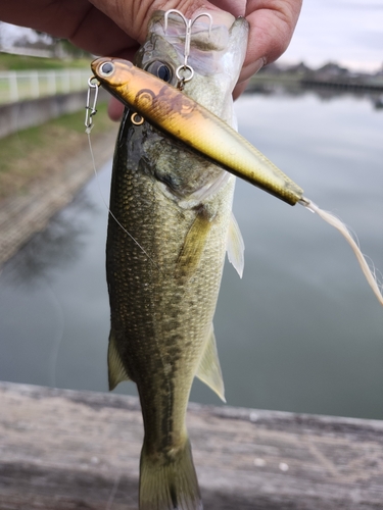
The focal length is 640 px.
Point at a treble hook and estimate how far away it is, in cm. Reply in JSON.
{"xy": [187, 43], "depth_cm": 28.4}
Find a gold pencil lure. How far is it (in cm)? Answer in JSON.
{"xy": [192, 125], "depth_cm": 24.5}
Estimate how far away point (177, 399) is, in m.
0.351
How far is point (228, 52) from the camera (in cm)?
30.5
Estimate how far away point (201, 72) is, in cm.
30.0
